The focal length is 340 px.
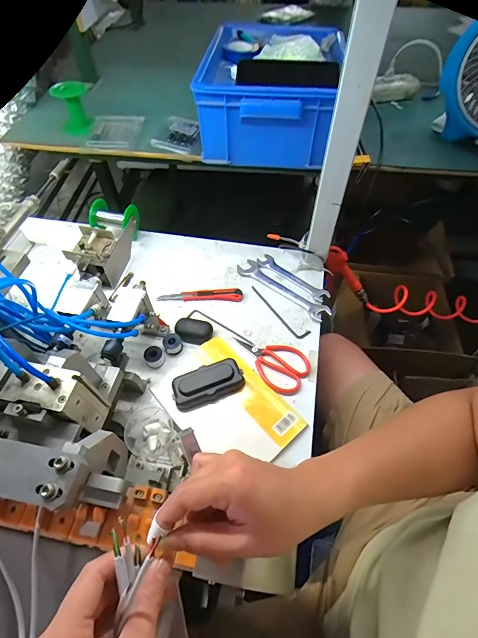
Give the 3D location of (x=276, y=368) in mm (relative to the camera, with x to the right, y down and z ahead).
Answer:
(60, 80, 541)

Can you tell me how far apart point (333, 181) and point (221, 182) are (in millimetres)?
691

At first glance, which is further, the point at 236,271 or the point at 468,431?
the point at 236,271

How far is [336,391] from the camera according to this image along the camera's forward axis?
63.2 cm

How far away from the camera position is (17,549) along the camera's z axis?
12.52 inches

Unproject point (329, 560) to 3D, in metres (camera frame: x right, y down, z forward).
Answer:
(0.132, 0.351, 0.489)

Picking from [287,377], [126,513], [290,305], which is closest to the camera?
[126,513]

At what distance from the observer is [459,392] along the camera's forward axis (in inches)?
14.42

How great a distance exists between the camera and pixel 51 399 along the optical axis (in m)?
0.33

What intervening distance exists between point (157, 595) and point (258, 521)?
8.5 cm

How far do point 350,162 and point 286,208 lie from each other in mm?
525

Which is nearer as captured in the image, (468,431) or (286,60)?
(468,431)

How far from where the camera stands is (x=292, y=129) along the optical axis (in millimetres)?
549

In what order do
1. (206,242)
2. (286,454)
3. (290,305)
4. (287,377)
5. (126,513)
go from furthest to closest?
(206,242) → (290,305) → (287,377) → (286,454) → (126,513)

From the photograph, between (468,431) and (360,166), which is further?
(360,166)

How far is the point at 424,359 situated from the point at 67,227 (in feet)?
3.10

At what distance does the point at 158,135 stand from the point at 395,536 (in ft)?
2.40

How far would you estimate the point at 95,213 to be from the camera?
0.66 metres

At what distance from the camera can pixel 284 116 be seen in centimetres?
53.1

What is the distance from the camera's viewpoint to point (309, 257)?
0.65 m

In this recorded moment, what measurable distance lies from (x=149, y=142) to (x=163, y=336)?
376mm

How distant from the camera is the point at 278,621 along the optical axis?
41.5 cm

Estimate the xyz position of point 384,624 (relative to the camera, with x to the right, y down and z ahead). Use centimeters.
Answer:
(13.2, 27.7, 30.5)
